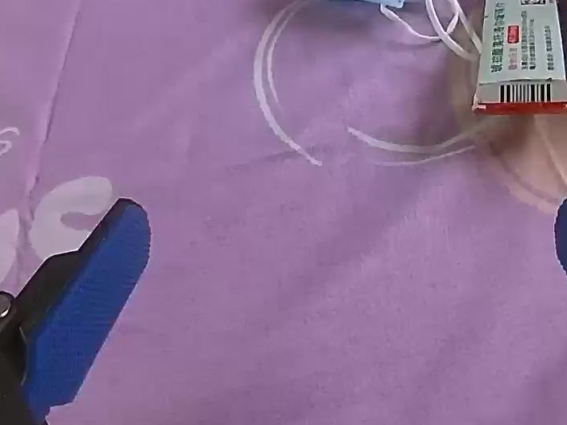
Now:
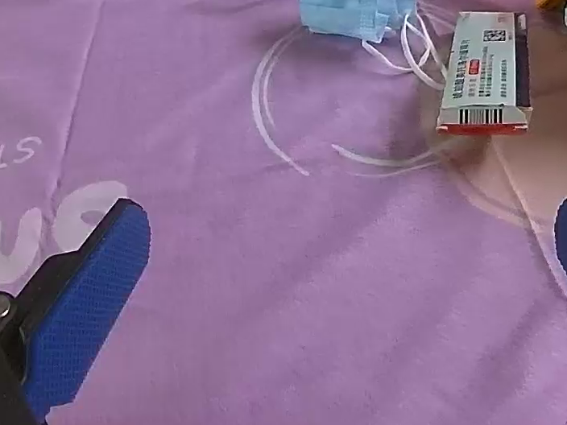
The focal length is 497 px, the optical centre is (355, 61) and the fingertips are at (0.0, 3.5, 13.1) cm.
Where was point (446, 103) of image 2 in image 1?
[484, 77]
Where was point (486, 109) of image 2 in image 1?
[531, 85]
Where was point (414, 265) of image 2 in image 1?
[446, 271]
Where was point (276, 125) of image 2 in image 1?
[282, 105]
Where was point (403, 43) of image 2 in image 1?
[429, 7]
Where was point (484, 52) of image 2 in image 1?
[523, 17]
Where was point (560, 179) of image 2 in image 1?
out of view
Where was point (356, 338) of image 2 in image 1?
[377, 359]
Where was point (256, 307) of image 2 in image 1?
[261, 325]
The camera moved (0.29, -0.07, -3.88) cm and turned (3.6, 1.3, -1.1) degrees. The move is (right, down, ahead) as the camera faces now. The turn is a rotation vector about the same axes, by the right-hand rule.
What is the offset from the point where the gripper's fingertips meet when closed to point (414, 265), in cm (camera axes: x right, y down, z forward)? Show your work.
Same point in image 1: (446, 271)
Lens distortion: large, but it has little effect on this depth
With the camera's turn undone = (446, 271) rotated by (-3.6, -1.3, 1.1) degrees = (432, 310)
Disparity in y = 310 - 265 = 45 px
Pixels from centre = 310 - 61 = 249 px
Depth = (focal length * move down - pixels from centre * move ahead) / disparity = (497 * (-0.07) - 249 * (-3.88)) / 45 = (-34.79 - (-966.12)) / 45 = 931.33 / 45 = 20.7 cm
Right of the camera: about 2.6 cm
Down from the camera: about 9.1 cm
Offset = (right, down, depth) - fingertips = (2.6, 9.1, 20.7) - (0.0, 3.5, 13.1) = (2.6, 5.6, 7.6) cm
Between the fingers? no
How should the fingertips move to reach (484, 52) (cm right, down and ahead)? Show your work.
Same point in image 1: (523, 17)
Lens distortion: too large to triangulate
Depth by eye: about 26.9 cm
Right of the camera = (x - centre x) * depth / focal length = (484 - 355) * 26.9 / 497 = 7.0 cm
Down from the camera = (y - centre y) * depth / focal length = (52 - 61) * 26.9 / 497 = -0.5 cm
Offset = (right, down, depth) - fingertips = (7.0, -0.5, 26.9) - (0.0, 3.5, 13.1) = (7.0, -4.0, 13.8) cm
Between the fingers? no
